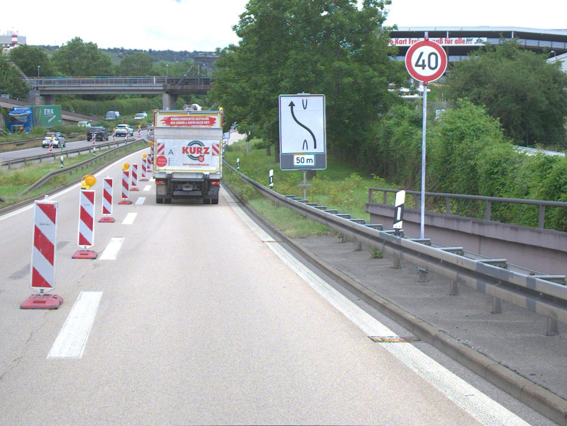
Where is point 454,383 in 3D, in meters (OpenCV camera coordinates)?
(1.36, 1.35, 9.73)

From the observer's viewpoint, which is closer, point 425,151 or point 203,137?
point 203,137

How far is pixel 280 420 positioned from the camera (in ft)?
26.9

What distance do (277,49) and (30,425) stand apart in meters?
55.3

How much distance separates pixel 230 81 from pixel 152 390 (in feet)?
212

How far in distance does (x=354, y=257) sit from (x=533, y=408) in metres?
13.6

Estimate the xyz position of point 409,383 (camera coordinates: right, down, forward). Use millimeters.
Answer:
(1009, 1349, 9713)

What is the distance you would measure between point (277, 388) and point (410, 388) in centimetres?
103

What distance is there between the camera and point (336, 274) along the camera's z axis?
20065 millimetres

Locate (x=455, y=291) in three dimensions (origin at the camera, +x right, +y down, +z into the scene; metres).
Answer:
(2.27, 1.03, 16.08)

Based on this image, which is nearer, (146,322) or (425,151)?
(146,322)

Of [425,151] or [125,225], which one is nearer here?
[125,225]

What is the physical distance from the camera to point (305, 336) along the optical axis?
12630 millimetres

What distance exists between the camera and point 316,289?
17.8 metres

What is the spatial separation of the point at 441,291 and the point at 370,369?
5.79 m

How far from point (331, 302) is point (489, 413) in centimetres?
762

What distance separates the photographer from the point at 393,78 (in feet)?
187

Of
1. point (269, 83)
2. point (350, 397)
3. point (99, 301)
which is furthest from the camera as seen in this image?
point (269, 83)

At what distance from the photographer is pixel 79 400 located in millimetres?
8789

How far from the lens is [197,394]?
899cm

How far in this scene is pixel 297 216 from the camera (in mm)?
34400

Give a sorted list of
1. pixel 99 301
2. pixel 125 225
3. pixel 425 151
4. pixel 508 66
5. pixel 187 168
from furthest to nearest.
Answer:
pixel 508 66 > pixel 425 151 > pixel 187 168 > pixel 125 225 > pixel 99 301

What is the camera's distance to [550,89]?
67.6 m
